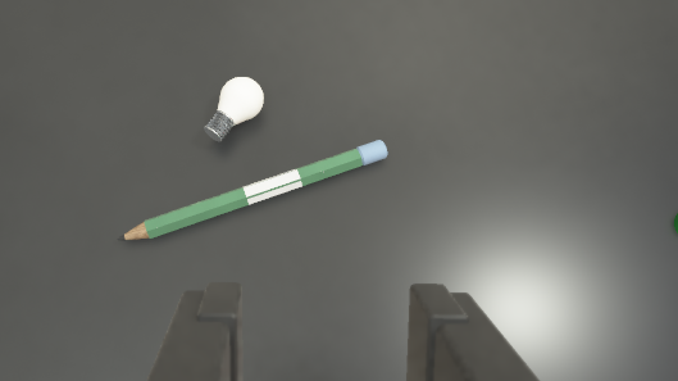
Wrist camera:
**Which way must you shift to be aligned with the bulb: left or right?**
left

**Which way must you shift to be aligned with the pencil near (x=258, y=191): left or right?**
left

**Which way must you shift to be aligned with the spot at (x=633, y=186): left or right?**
right

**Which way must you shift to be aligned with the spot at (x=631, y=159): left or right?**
right

